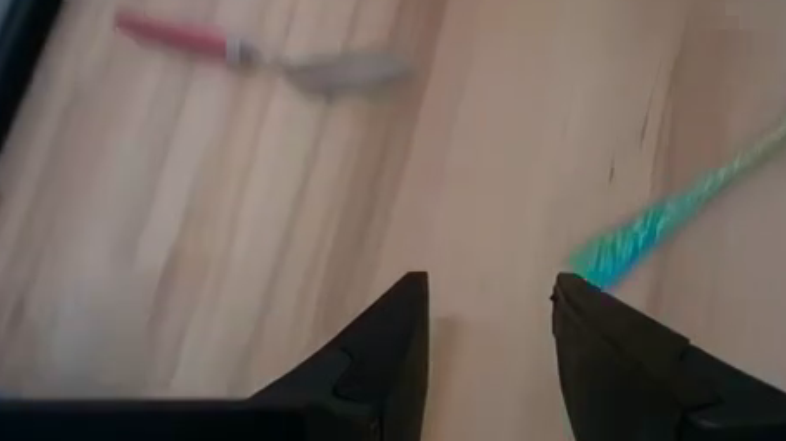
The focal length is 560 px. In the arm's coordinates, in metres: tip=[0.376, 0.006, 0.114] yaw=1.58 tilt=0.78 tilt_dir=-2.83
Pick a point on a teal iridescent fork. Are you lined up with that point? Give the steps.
Teal iridescent fork: at (760, 151)
Spot straight below the gripper: (567, 368)
Error right in the picture ≈ 0.083 m
Error up in the picture ≈ 0.079 m
Picture right, in the arm's axes = (cos(yaw), sin(yaw)) = (cos(1.58), sin(1.58)) = (-0.009, 1.000)
Picture up, in the arm's axes = (-sin(yaw), cos(yaw)) = (-1.000, -0.009)
Move = error right × picture right + error up × picture up = 0.083 × (-0.009, 1.000) + 0.079 × (-1.000, -0.009) = (-0.080, 0.082) m
Target = tip + move = (0.376, 0.006) + (-0.080, 0.082) = (0.296, 0.088) m
Length of the move = √((-0.080)² + 0.082²) = 0.115 m
Lined up (within 0.02 m)? 0.115 ≥ 0.02, so no
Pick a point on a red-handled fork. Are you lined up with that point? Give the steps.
Red-handled fork: at (241, 51)
Spot straight below the gripper: (567, 368)
Error right in the picture ≈ -0.158 m
Error up in the picture ≈ 0.167 m
Picture right, in the arm's axes = (cos(yaw), sin(yaw)) = (cos(1.58), sin(1.58)) = (-0.009, 1.000)
Picture up, in the arm's axes = (-sin(yaw), cos(yaw)) = (-1.000, -0.009)
Move = error right × picture right + error up × picture up = -0.158 × (-0.009, 1.000) + 0.167 × (-1.000, -0.009) = (-0.166, -0.160) m
Target = tip + move = (0.376, 0.006) + (-0.166, -0.160) = (0.210, -0.154) m
Length of the move = √((-0.166)² + (-0.160)²) = 0.231 m
Lined up (within 0.02 m)? 0.231 ≥ 0.02, so no
